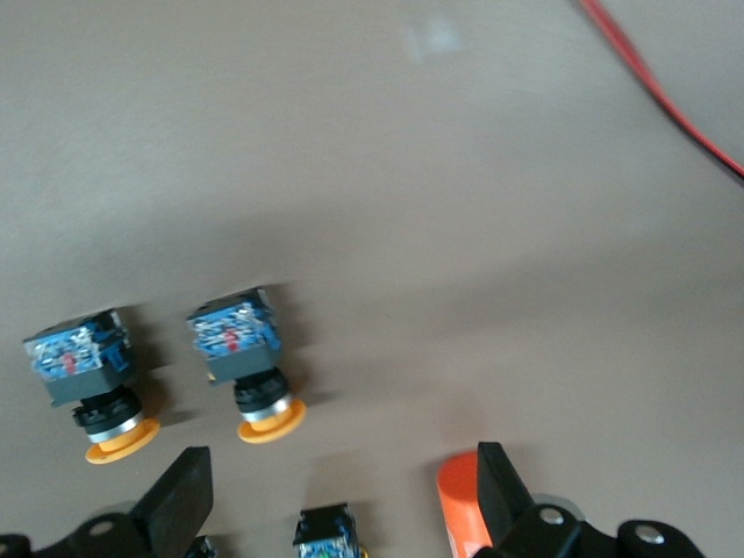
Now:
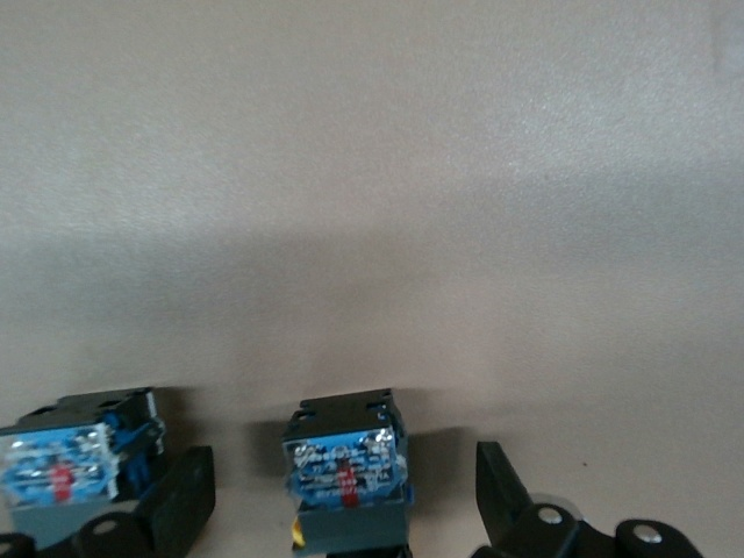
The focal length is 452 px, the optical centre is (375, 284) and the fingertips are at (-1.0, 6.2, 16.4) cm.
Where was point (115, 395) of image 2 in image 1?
[91, 315]
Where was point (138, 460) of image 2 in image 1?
[113, 349]
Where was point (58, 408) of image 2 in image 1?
[58, 326]
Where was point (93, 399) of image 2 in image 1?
[78, 319]
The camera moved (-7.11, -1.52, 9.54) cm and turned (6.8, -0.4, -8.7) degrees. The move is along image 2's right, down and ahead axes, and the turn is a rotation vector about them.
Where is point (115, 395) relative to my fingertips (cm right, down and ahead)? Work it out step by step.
In image 1: (91, 315)
Lens distortion: small
Corrected for the turn = (91, 315) rotated by (-6.8, 0.4, 8.7) degrees = (87, 325)
Parallax in y = 325 - 395 = -70 px
Pixels from centre = 325 - 284 = 41 px
Depth = (focal length × move down - pixels from centre × move ahead) / parallax = (452 × (-1.52) - 41 × 9.54) / (-70) = (-687.04 - 391.14) / (-70) = -1078.18 / (-70) = 15.4 cm
Right of the camera = (x - centre x) × depth / focal length = (115 - 375) × 15.4 / 452 = -8.9 cm
Down from the camera = (y - centre y) × depth / focal length = (395 - 284) × 15.4 / 452 = 3.8 cm
From the fingertips = (right, down, depth) - fingertips = (-8.9, 3.8, 15.4) - (-1.0, 6.2, 16.4) = (-7.9, -2.4, -1.0) cm
Would the fingertips close on that exact spot? no
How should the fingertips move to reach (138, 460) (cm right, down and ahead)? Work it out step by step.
In image 1: (113, 349)
Lens distortion: small
Corrected for the turn = (113, 349) rotated by (-6.8, 0.4, 8.7) degrees = (101, 363)
Parallax in y = 363 - 460 = -97 px
Pixels from centre = 363 - 284 = 79 px
Depth = (focal length × move down - pixels from centre × move ahead) / parallax = (452 × (-1.52) - 79 × 9.54) / (-97) = (-687.04 - 753.66) / (-97) = -1440.7 / (-97) = 14.9 cm
Right of the camera = (x - centre x) × depth / focal length = (138 - 375) × 14.9 / 452 = -7.8 cm
Down from the camera = (y - centre y) × depth / focal length = (460 - 284) × 14.9 / 452 = 5.8 cm
From the fingertips = (right, down, depth) - fingertips = (-7.8, 5.8, 14.9) - (-1.0, 6.2, 16.4) = (-6.8, -0.4, -1.5) cm
Would the fingertips close on that exact spot? no
